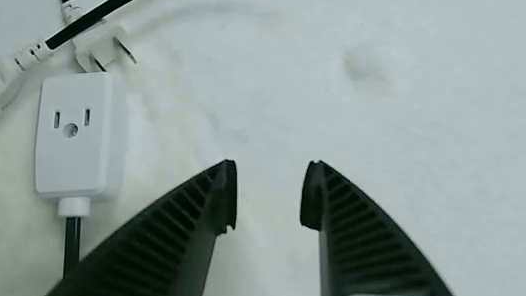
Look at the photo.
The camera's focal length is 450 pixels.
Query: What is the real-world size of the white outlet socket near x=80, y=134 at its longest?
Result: 48 mm.
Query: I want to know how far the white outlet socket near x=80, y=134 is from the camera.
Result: 170 mm.
